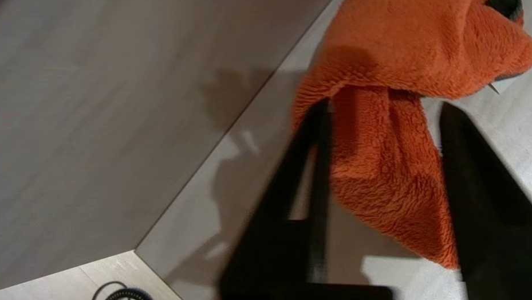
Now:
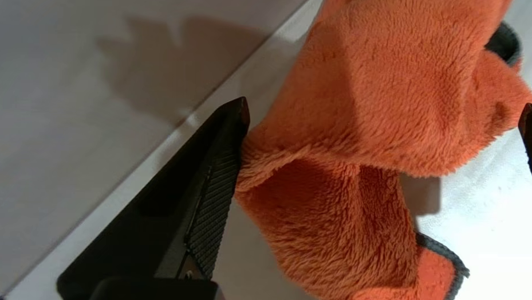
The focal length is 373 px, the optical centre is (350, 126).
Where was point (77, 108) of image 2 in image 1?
[182, 87]
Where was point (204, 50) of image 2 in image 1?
[261, 41]
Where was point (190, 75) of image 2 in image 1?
[253, 63]
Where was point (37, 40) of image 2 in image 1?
[162, 33]
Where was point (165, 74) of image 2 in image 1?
[236, 61]
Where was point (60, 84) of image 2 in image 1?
[173, 66]
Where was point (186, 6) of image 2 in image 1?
[248, 5]
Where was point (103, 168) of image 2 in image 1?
[196, 142]
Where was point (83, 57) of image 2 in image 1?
[186, 46]
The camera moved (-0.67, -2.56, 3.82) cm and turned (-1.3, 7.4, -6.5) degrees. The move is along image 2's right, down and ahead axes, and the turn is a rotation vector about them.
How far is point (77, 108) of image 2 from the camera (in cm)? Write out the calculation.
In image 1: (182, 87)
Lens distortion: small
With the camera's turn undone = (182, 87) rotated by (1.3, -7.4, 6.5) degrees = (126, 52)
Parallax in y = 52 - 108 = -56 px
Pixels from centre = 52 - 126 = -74 px
Depth = (focal length · move down - pixels from centre · move ahead) / parallax = (373 · (-2.56) - (-74) · 3.82) / (-56) = (-954.88 - (-282.68)) / (-56) = -672.2 / (-56) = 12.0 cm
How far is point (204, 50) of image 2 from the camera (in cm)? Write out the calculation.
In image 1: (261, 41)
Lens distortion: small
With the camera's turn undone = (261, 41) rotated by (1.3, -7.4, 6.5) degrees = (219, 16)
Parallax in y = 16 - 50 = -34 px
Pixels from centre = 16 - 126 = -110 px
Depth = (focal length · move down - pixels from centre · move ahead) / parallax = (373 · (-2.56) - (-110) · 3.82) / (-34) = (-954.88 - (-420.2)) / (-34) = -534.68 / (-34) = 15.7 cm
